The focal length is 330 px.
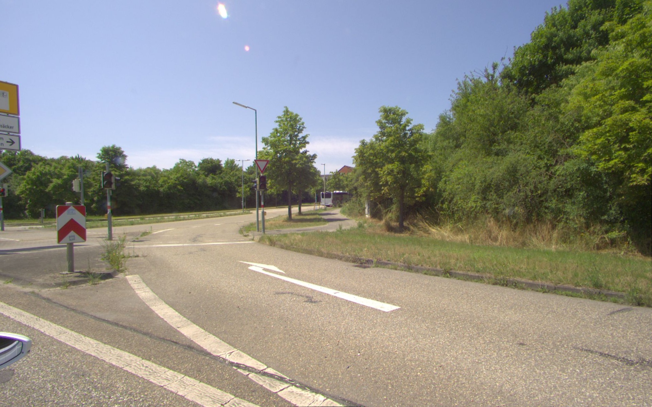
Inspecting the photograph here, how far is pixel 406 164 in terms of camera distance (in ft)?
58.4

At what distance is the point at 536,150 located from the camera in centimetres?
1389

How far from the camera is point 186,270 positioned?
7.82 meters

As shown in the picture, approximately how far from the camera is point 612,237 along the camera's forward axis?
408 inches

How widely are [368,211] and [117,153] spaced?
4771 cm

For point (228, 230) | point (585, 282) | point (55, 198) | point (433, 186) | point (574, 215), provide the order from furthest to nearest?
point (55, 198) > point (228, 230) > point (433, 186) > point (574, 215) > point (585, 282)

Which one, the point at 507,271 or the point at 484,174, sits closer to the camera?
the point at 507,271

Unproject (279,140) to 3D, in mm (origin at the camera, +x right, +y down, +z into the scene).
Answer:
(-3732, -5332, 26790)

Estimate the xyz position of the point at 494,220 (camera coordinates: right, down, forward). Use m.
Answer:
(6.91, 0.42, 13.69)

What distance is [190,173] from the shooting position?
2573 inches

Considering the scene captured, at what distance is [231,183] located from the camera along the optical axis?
74955mm

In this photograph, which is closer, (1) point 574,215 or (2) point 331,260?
(2) point 331,260

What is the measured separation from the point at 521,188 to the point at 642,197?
354 centimetres

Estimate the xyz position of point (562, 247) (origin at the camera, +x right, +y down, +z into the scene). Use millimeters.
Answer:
(8142, 1247, 11521)

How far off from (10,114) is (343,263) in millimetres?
15234

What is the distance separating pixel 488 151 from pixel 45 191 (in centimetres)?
5480

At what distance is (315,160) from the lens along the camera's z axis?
29.1 m

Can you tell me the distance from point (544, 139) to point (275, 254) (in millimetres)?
11849

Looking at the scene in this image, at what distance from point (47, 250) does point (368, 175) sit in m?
13.7

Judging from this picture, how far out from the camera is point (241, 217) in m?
38.2

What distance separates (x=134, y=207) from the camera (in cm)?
5464

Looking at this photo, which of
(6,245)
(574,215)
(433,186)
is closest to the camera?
(574,215)
